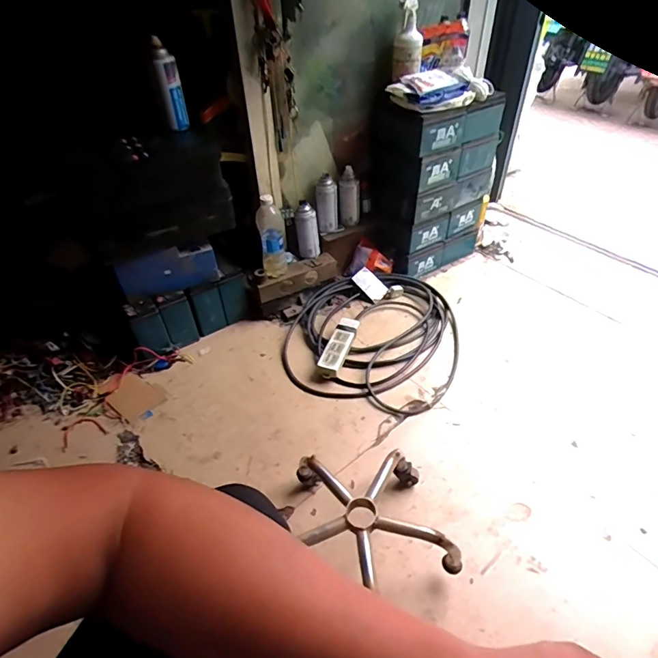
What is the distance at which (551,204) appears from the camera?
1.990 metres

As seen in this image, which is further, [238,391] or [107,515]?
[238,391]

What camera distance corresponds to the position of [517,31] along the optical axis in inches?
58.40

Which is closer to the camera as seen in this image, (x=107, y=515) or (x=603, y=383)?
(x=107, y=515)

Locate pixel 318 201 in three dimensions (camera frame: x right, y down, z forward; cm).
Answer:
(-3.0, -36.1, 126.4)

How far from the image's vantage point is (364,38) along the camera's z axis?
1173mm

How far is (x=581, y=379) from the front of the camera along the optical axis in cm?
111.7

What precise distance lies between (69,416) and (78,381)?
3.62 inches

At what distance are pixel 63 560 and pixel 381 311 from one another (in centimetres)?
110.9

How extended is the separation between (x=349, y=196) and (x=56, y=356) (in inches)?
34.89

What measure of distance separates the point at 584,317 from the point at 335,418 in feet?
2.739

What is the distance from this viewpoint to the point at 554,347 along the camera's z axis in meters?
1.206

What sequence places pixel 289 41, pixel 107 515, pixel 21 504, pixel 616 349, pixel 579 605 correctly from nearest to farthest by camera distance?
pixel 21 504, pixel 107 515, pixel 579 605, pixel 289 41, pixel 616 349

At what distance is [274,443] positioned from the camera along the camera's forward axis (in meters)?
1.009

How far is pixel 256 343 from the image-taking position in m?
1.218

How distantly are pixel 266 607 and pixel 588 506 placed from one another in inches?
33.19

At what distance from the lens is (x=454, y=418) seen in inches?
40.41

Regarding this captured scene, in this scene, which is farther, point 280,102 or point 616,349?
point 616,349

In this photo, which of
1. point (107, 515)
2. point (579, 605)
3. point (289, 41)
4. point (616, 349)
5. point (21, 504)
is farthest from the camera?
point (616, 349)

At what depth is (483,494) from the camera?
0.896m

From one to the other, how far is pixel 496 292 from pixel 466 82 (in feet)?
1.971

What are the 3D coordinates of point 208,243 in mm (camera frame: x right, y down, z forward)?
(-296, -210, 1094)

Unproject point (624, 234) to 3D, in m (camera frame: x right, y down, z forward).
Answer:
(1.229, -0.394, 1.856)
